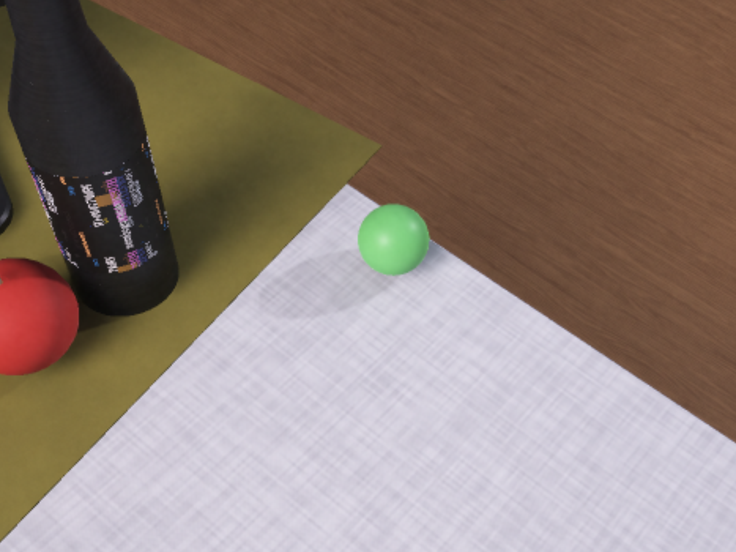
The bottle @ column 81, row 130 lies at roughly fifty centimetres from the camera.
The depth at the ball @ column 393, row 240 is sixty centimetres.
The distance between the lens and the spot at column 84, row 171 is fifty-two centimetres.
